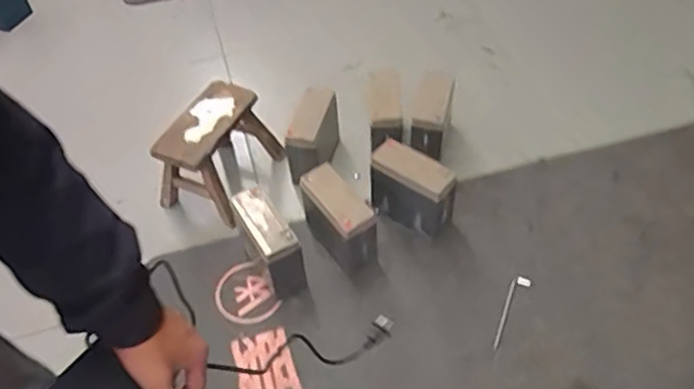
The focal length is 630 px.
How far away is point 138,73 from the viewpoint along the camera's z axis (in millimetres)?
2332

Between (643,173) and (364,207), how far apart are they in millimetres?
684

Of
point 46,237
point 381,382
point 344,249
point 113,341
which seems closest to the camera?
point 46,237

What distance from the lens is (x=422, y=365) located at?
1280 millimetres

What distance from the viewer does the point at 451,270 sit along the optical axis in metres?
1.41

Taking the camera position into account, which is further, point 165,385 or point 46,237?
point 165,385

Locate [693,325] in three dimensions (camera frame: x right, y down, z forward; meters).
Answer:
(0.708, 0.268, 1.276)

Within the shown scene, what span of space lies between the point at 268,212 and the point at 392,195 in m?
0.36

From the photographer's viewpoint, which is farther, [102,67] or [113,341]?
[102,67]

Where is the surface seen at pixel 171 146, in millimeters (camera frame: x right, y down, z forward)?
(-401, -110, 1427)

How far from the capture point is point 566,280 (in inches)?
53.17

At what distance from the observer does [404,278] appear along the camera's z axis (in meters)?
1.42

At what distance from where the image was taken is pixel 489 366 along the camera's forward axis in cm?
127.2

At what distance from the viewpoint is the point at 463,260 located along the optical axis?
141.7 cm

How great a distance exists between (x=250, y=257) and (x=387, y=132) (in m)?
0.45

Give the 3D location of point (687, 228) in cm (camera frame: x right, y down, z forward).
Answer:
(75.5, 7.6, 138.6)

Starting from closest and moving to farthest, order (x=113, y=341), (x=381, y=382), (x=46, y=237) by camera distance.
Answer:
(x=46, y=237) → (x=113, y=341) → (x=381, y=382)

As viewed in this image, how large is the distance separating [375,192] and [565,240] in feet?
1.48

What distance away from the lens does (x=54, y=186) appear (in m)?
0.48

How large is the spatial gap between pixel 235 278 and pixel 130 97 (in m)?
1.19

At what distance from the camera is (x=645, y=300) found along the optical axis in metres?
1.31

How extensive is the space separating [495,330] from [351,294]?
319 mm

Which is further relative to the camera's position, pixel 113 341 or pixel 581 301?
pixel 581 301
